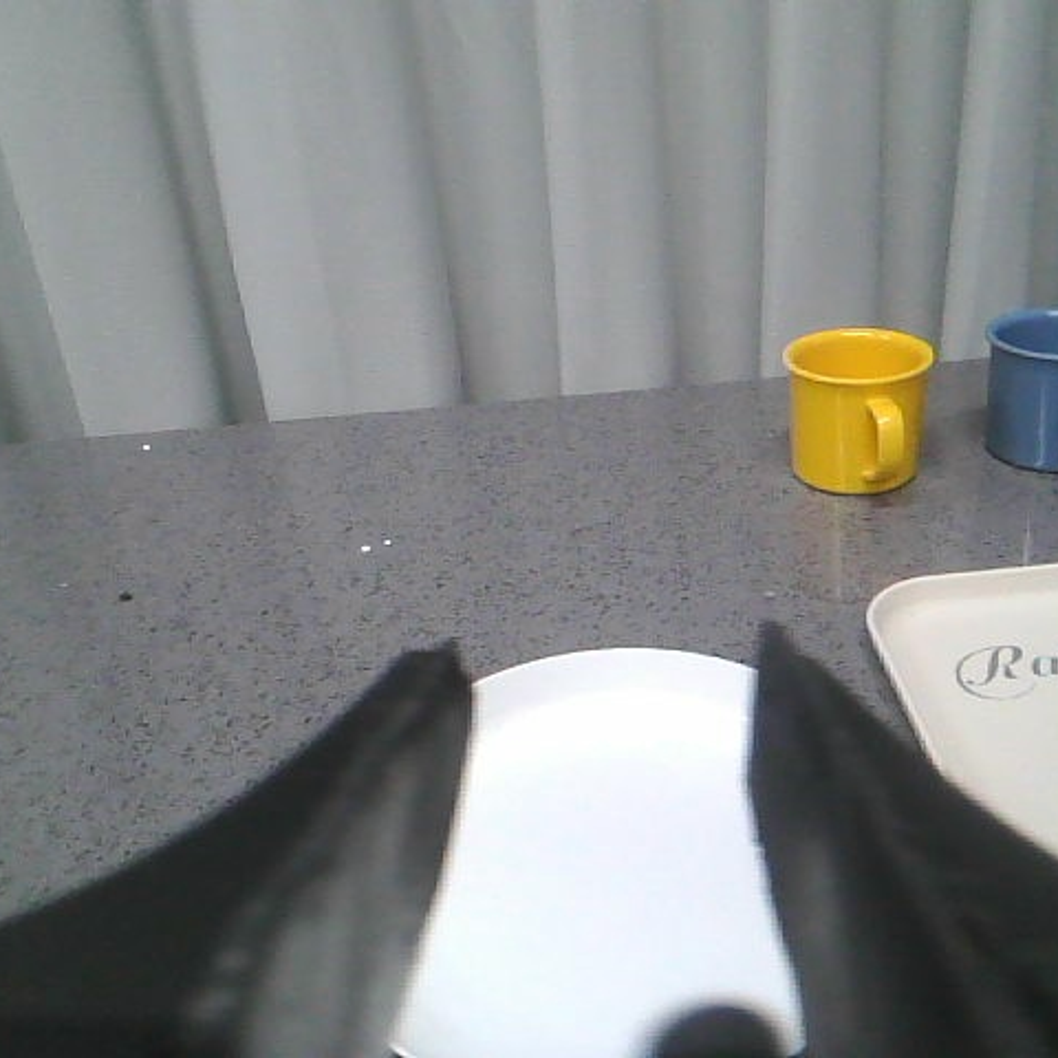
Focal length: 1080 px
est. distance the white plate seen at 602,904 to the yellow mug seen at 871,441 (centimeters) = 29.7
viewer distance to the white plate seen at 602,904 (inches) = 13.6
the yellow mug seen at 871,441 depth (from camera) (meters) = 0.559
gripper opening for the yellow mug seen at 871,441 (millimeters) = 67
